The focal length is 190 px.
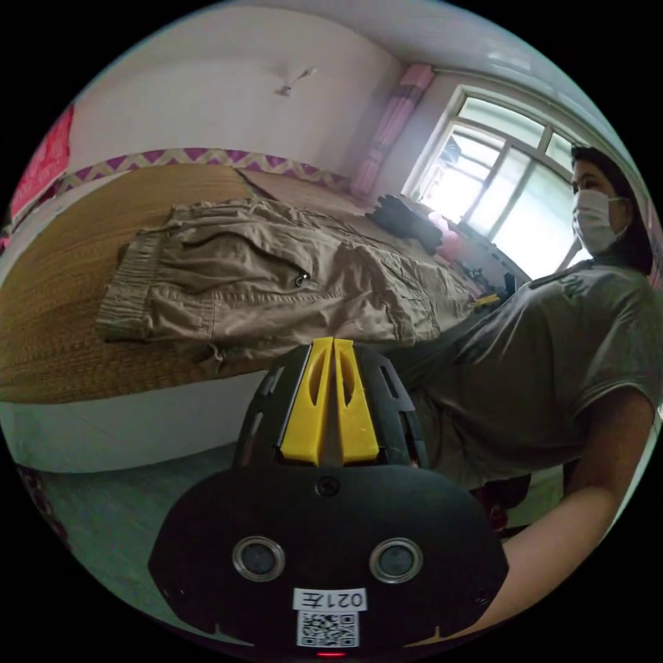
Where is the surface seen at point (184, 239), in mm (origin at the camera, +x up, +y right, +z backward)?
(146, -228, -218)

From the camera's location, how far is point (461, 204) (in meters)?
1.513

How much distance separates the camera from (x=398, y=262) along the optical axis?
1.609ft

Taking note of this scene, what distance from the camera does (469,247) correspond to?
1.446m

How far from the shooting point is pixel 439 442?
364 mm

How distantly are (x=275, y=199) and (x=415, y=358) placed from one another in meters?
0.852

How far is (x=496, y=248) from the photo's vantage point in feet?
4.428

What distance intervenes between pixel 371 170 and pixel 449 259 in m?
1.619

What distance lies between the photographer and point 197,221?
268 millimetres

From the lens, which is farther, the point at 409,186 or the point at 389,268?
the point at 409,186

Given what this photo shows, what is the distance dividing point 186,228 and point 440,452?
2.190ft

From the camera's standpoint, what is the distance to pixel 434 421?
406mm

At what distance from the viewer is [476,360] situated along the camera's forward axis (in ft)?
1.399

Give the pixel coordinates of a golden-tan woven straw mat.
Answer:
(48, 304)

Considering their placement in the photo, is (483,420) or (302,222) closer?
(483,420)

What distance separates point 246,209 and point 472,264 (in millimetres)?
1839

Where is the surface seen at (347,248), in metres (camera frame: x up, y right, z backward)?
(0.187, 0.025, -0.388)
